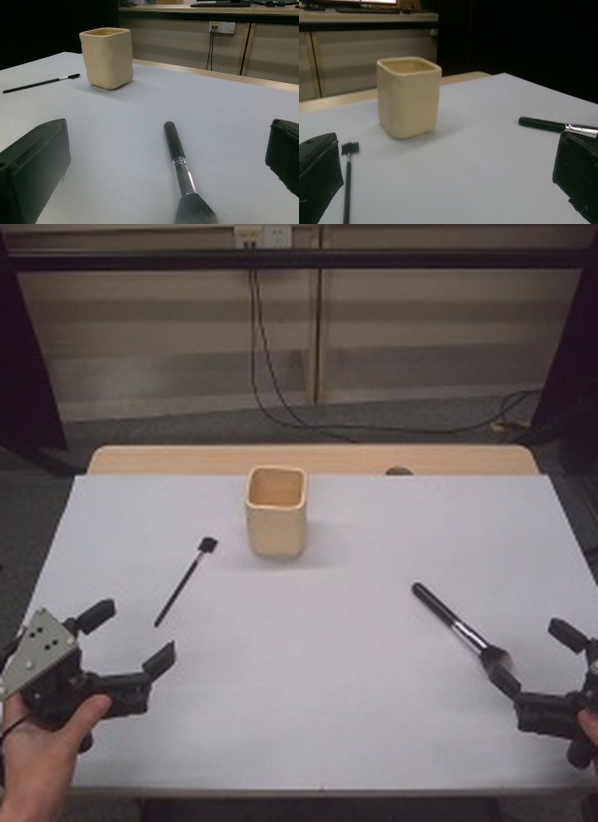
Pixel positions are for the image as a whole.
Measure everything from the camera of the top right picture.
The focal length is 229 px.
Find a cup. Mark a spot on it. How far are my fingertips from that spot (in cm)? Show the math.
Where the fingertips would meet: at (444, 141), depth ≈ 11.4 cm
Cup: at (407, 97), depth ≈ 32.2 cm
Ahead = object depth − fingertip depth = 32.2 − 11.4 = 20.8 cm
Right of the fingertips ≈ -3.3 cm
Down from the fingertips ≈ -4.8 cm
Straight-line distance = √(ahead² + right² + down²) = √(20.8² + (-3.3)² + (-4.8)²) = 21.6 cm
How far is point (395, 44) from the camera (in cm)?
170.5
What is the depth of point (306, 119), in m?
0.40
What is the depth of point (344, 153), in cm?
32.5
